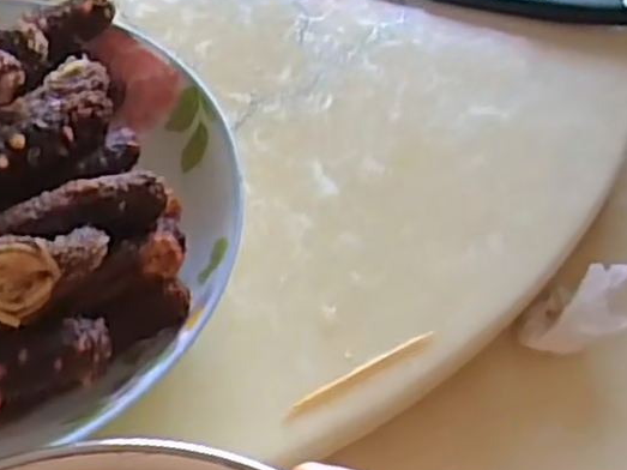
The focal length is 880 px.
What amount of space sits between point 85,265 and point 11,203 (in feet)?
0.11

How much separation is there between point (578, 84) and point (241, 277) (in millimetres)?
179

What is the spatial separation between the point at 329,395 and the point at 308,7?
0.19m

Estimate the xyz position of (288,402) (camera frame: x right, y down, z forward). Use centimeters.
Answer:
(-0.9, 5.6, 30.1)

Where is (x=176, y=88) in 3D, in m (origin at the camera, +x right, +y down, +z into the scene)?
(-0.051, -0.055, 0.326)

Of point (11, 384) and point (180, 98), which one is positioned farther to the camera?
point (180, 98)

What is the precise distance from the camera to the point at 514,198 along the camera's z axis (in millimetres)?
359

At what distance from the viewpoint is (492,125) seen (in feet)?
1.24

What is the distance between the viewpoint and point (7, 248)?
9.53 inches

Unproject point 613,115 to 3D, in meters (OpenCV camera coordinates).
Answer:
(0.128, -0.051, 0.386)

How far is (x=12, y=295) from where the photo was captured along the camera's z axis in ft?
0.80

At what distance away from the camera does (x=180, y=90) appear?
0.33 metres

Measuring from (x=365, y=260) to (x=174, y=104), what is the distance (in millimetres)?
93

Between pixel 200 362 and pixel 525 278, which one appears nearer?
pixel 200 362

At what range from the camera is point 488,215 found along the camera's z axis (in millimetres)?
354

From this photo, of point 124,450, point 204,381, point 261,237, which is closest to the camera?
point 124,450

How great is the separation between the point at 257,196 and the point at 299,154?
2.9cm

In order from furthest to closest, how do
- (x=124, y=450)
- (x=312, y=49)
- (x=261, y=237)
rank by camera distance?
1. (x=312, y=49)
2. (x=261, y=237)
3. (x=124, y=450)

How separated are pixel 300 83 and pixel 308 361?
13.1cm

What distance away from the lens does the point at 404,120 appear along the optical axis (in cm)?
37.5

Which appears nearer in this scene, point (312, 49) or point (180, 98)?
point (180, 98)

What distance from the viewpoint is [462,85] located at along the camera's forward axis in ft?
1.27

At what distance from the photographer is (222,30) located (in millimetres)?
393
